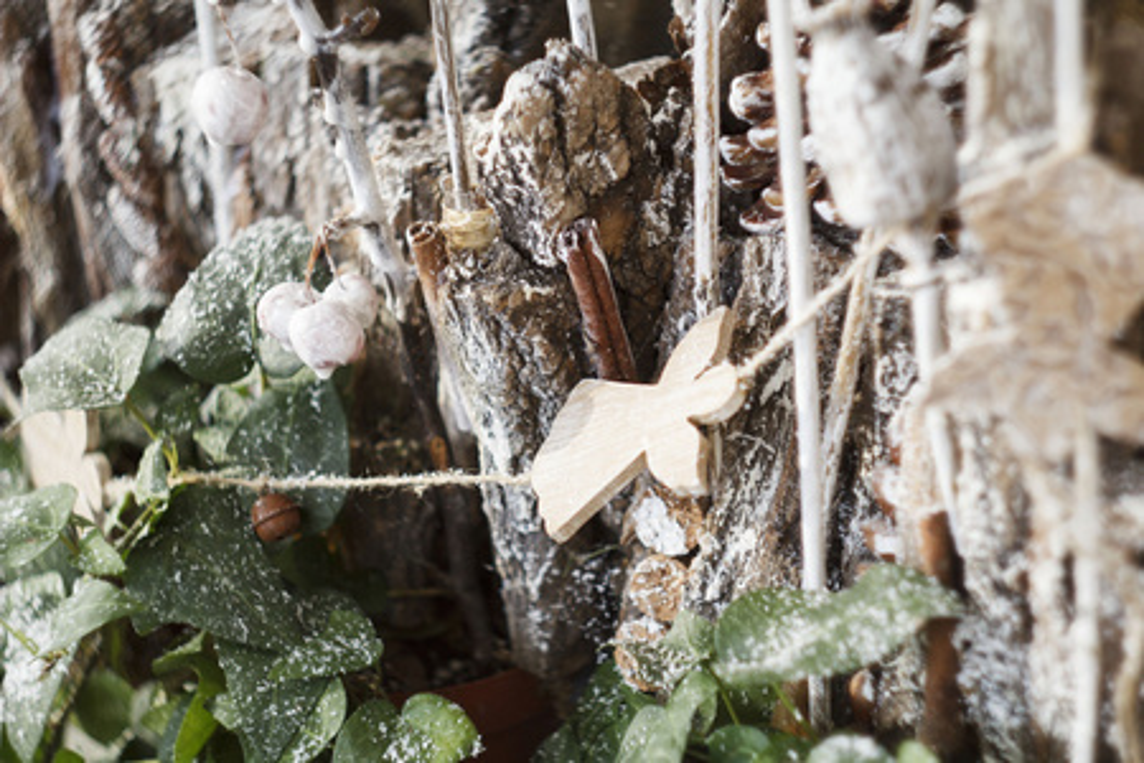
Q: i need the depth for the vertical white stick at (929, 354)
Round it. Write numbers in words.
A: twenty-eight centimetres
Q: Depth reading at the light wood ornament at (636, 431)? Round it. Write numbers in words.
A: thirty-three centimetres
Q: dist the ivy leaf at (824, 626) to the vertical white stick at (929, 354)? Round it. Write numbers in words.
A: seven centimetres
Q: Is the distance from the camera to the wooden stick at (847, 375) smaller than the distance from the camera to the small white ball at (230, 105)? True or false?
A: true
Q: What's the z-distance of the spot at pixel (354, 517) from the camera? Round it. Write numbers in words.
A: forty-nine centimetres
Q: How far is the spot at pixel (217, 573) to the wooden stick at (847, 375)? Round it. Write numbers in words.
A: twenty-one centimetres
